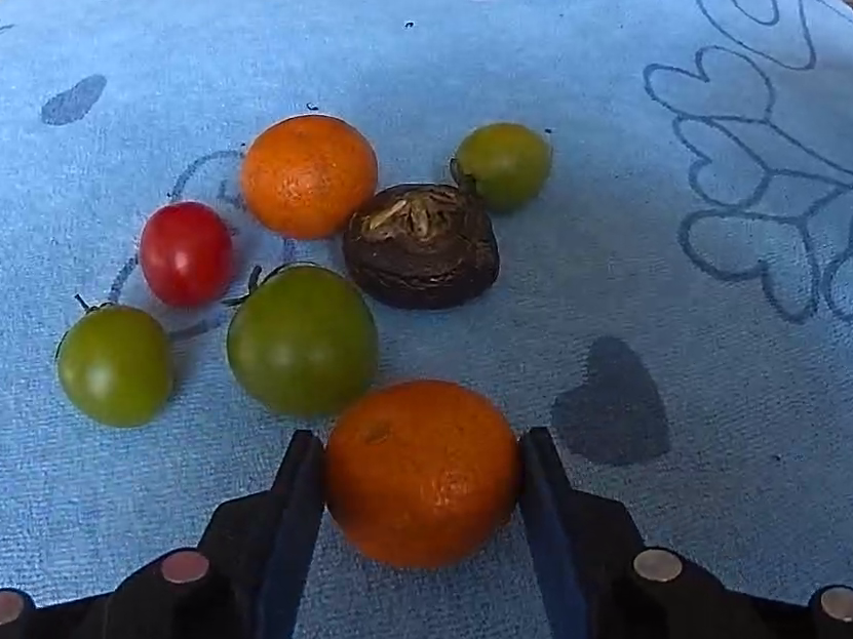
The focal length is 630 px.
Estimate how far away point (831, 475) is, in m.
0.135
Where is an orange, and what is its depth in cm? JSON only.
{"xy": [424, 457], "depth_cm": 11.0}
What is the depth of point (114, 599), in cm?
6.8
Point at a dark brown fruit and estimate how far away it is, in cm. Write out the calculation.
Location: (418, 244)
Edges: (343, 246), (496, 246)
Apparent size = 496 - 343 = 153 px
Physical size ≈ 4.0 cm
Distance from the camera = focal length * physical size / apparent size = 630 * 4.0 / 153 = 16.5 cm
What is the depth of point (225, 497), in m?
0.135
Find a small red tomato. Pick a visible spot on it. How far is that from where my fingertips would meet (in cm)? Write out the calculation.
Where the fingertips would meet: at (419, 450), depth ≈ 13.1 cm
Small red tomato: at (184, 249), depth ≈ 15.8 cm
Forward = object depth - fingertip depth = 15.8 - 13.1 = 2.7 cm
Right of the fingertips ≈ -6.2 cm
Down from the fingertips ≈ -4.4 cm
Total distance = sqrt(forward^2 + right^2 + down^2) = sqrt(2.7^2 + (-6.2)^2 + (-4.4)^2) = 8.1 cm
